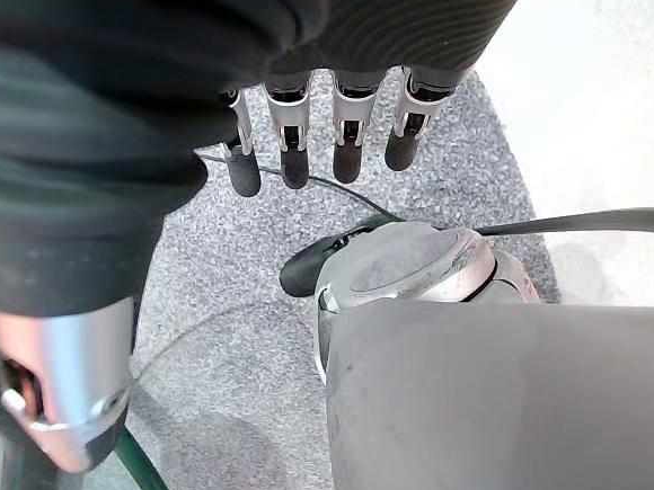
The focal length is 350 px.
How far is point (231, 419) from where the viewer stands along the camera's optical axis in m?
0.584

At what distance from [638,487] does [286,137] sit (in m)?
0.151

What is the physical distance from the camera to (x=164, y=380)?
58.2cm

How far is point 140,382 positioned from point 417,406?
0.606 m

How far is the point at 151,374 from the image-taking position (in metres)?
0.581

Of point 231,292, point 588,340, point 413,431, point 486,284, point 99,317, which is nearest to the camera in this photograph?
point 99,317

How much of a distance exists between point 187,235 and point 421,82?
20.56 inches

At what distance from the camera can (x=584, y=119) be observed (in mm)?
566

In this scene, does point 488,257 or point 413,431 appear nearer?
point 413,431

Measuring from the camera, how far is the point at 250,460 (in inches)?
23.26

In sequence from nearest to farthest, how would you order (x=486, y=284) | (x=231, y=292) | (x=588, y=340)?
1. (x=588, y=340)
2. (x=486, y=284)
3. (x=231, y=292)

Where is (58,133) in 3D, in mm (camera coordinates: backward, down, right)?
(-38, -12, -28)

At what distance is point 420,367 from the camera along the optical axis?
0.442ft

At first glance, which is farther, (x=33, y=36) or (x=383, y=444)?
(x=383, y=444)

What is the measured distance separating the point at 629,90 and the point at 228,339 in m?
0.724

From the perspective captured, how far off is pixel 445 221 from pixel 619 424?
0.494 m

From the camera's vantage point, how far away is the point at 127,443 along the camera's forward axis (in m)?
0.194

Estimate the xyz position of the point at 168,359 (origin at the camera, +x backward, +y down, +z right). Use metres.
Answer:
(-0.578, 0.191, -0.262)

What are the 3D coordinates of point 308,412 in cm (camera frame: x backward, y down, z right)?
(-57.9, 27.7, -3.1)

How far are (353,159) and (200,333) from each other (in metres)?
0.485

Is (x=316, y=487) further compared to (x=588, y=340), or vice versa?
(x=316, y=487)

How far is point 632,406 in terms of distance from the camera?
90mm

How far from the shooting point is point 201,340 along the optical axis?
0.574 metres
